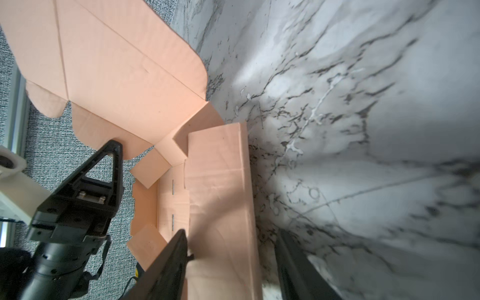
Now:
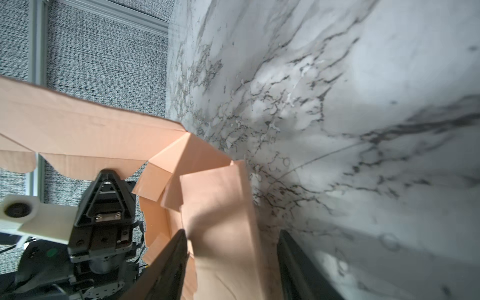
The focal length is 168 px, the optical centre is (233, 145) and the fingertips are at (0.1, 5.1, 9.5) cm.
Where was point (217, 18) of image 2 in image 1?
[218, 33]
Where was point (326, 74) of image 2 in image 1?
[368, 84]
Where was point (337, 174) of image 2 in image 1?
[399, 216]
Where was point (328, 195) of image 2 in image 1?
[385, 244]
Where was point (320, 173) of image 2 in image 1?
[370, 212]
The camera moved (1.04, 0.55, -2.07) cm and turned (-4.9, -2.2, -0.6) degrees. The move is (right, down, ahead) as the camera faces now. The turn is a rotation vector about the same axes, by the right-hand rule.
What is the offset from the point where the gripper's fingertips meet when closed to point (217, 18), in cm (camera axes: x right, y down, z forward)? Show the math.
Same point in image 1: (218, 33)
Lens distortion: small
With the camera's turn undone = (218, 33) rotated by (4.9, 2.2, 0.6) degrees = (225, 11)
Parallax in x = 225 - 217 = 8 px, too small to triangulate
Depth ≈ 21.4 cm
Right of the camera ≈ -2.0 cm
Down from the camera ≈ -15.0 cm
From the fingertips = (right, down, depth) - fingertips = (-2.0, -15.0, 21.4) - (0.1, 5.1, 9.5) = (-2.1, -20.1, 11.9) cm
Between the fingers? no
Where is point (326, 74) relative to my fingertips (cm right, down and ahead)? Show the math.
Same point in image 1: (368, 84)
Lens distortion: small
With the camera's turn undone = (368, 84) rotated by (4.9, 2.2, 0.6) degrees = (385, 66)
Parallax in x = 385 - 326 = 59 px
Pixels from centre = 385 - 233 = 152 px
Depth = (focal length · move right - pixels from centre · move ahead) / parallax = (168 · 1.04 - 152 · (-2.07)) / 59 = (174.72 - (-314.64)) / 59 = 489.36 / 59 = 8.3 cm
Right of the camera ≈ 4.6 cm
Down from the camera ≈ -3.3 cm
From the fingertips = (right, down, depth) - fingertips = (4.6, -3.3, 8.3) - (0.1, 5.1, 9.5) = (4.5, -8.4, -1.2) cm
Between the fingers? no
